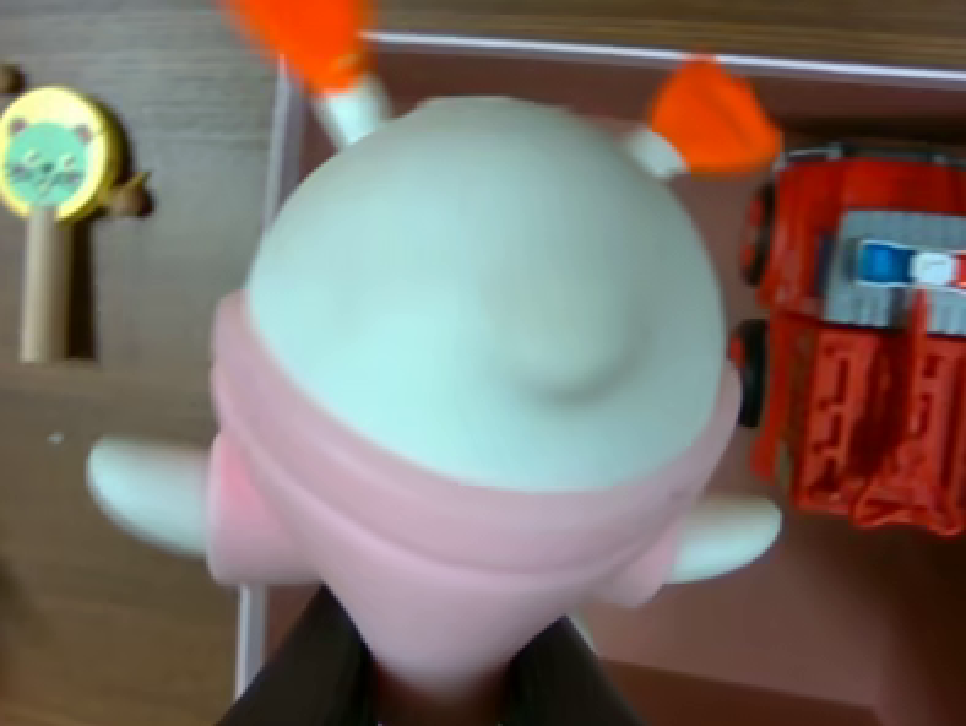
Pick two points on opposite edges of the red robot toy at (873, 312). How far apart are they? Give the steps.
True size ≈ 9.8 cm
Edges: (851, 520), (892, 149)
Size in pixels = √((892 − 851)² + (520 − 149)²) = 373 px
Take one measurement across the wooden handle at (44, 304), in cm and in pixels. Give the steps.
True size ≈ 5.7 cm
Edges: (42, 362), (48, 208)
Size in pixels = √((48 − 42)² + (362 − 208)²) = 154 px
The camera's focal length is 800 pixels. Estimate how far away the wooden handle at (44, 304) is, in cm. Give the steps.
Depth = focal length × true size ÷ size in pixels = 800 × 5.7 ÷ 154 = 29.6 cm
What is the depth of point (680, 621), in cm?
27.2
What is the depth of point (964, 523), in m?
0.186
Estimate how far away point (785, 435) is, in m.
0.211
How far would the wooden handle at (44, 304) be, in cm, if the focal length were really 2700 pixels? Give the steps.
Depth = focal length × true size ÷ size in pixels = 2700 × 5.7 ÷ 154 = 99.9 cm
